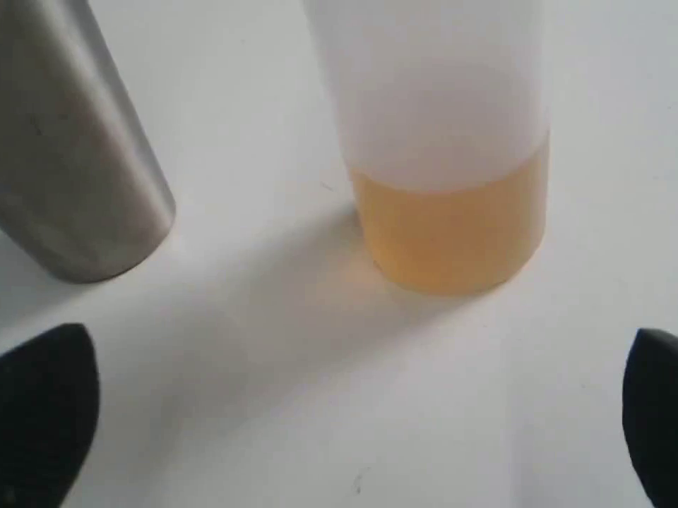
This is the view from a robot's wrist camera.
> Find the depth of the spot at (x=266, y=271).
24.5 centimetres, roughly.
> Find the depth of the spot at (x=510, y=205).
18.4 centimetres, roughly.
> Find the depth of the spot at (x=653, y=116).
27.1 centimetres, roughly.
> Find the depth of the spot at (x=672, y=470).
10.4 centimetres, roughly.
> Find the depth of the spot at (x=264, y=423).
20.3 centimetres, roughly.
